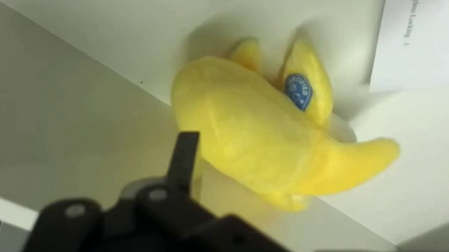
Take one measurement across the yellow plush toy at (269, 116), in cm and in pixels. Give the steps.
Physical size ≈ 8.8 cm
Edges: (219, 58), (337, 193)
Size in pixels = √((337 - 219)² + (193 - 58)²) = 179 px
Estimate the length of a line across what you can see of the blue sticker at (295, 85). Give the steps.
Physical size ≈ 1.6 cm
Edges: (287, 77), (309, 100)
Size in pixels = √((309 - 287)² + (100 - 77)²) = 32 px
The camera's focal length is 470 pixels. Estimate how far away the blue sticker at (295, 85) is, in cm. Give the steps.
Depth = focal length × physical size / size in pixels = 470 × 1.6 / 32 = 23.5 cm
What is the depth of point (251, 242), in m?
0.091
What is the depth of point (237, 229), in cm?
9.5
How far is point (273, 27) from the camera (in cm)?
23.8
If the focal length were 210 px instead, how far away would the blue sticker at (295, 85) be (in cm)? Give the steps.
Depth = focal length × physical size / size in pixels = 210 × 1.6 / 32 = 10.5 cm
